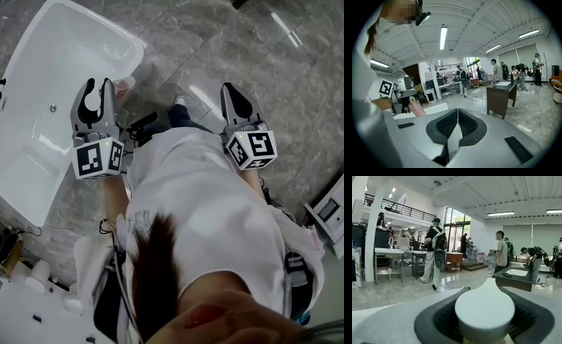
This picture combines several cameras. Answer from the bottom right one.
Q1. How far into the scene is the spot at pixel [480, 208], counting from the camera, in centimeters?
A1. 367.1 cm

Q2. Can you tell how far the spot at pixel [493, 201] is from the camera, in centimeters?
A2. 301.4 cm

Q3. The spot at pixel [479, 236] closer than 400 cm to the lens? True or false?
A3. False

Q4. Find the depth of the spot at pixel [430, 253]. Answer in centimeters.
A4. 236.5 cm

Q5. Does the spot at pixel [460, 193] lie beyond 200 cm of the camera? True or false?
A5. True

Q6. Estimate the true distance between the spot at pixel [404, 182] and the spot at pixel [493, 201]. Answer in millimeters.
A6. 3106 mm

